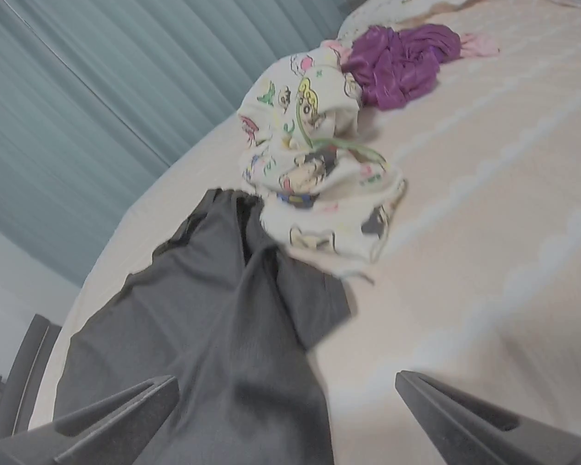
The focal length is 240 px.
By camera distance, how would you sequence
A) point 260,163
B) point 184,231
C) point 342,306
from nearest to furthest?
point 342,306 < point 260,163 < point 184,231

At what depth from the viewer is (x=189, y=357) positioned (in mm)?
177

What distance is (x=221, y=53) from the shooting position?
124.6 cm

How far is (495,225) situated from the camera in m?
0.119

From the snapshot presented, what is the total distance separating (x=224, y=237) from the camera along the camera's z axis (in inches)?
10.47

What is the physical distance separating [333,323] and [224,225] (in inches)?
7.57

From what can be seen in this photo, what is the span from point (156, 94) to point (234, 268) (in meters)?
1.600

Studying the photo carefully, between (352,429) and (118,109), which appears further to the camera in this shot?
(118,109)

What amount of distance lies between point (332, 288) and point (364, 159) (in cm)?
11.3

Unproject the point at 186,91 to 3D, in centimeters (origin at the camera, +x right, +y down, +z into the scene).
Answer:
(-63.7, -89.3, 131.6)

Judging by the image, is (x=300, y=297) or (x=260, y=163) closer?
(x=300, y=297)

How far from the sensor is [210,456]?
10.6 centimetres

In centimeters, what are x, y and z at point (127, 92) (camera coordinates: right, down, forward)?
(-100.8, -90.7, 121.2)

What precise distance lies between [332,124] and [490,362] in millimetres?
228

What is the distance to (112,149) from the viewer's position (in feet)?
4.509

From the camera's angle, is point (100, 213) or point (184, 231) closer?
point (184, 231)

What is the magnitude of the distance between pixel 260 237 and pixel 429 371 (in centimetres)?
16.4

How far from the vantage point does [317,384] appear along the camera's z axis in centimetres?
11.6

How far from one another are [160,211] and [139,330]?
453 millimetres

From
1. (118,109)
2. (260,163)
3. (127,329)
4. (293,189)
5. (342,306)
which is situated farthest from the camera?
(118,109)

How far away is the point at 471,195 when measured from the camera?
0.467ft

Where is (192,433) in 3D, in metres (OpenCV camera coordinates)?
(-0.067, 0.137, 0.122)

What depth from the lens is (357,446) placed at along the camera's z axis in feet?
0.276
